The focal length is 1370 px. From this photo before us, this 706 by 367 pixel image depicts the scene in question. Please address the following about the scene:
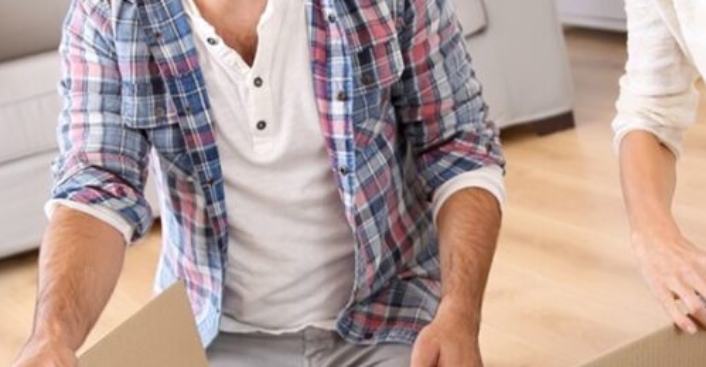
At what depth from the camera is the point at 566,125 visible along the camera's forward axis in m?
3.35

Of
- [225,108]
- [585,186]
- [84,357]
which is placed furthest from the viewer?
[585,186]

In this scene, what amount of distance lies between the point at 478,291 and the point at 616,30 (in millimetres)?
2886

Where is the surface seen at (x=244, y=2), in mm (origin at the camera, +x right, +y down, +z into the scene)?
(-115, -192, 1456)

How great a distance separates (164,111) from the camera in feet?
4.67

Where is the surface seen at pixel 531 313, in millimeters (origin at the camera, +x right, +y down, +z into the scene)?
(321, 234, 2460)

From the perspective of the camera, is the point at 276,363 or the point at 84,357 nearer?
the point at 84,357

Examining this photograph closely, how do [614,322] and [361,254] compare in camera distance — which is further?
[614,322]

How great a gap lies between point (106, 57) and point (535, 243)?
1476 millimetres

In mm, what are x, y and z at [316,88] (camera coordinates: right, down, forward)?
(-39, -100, 1441)

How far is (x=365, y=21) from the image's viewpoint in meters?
1.44

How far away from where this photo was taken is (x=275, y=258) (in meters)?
1.49

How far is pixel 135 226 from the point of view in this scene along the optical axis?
1.38 m

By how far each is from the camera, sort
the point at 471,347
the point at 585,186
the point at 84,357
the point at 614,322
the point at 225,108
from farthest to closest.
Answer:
the point at 585,186
the point at 614,322
the point at 225,108
the point at 471,347
the point at 84,357

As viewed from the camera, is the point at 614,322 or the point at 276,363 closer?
the point at 276,363

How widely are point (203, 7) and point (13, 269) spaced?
6.74 ft

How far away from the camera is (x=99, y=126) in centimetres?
141

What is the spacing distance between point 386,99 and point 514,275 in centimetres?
122

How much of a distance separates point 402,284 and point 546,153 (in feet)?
5.82

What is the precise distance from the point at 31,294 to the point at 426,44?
1942 mm

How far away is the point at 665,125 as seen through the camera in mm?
1339

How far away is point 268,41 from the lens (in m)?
1.44

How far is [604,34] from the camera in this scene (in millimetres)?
4128
